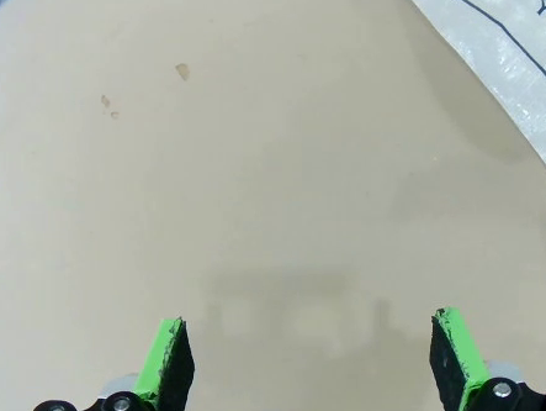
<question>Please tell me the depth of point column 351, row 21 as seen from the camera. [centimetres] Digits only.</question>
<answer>26.0</answer>
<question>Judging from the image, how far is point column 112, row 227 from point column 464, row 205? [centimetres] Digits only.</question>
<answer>21.4</answer>
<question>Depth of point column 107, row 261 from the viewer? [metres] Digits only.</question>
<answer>0.273</answer>
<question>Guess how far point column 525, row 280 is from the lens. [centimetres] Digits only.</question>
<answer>22.3</answer>
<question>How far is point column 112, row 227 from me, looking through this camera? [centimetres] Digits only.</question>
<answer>27.5</answer>
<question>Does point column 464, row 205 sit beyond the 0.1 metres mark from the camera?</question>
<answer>Yep.</answer>
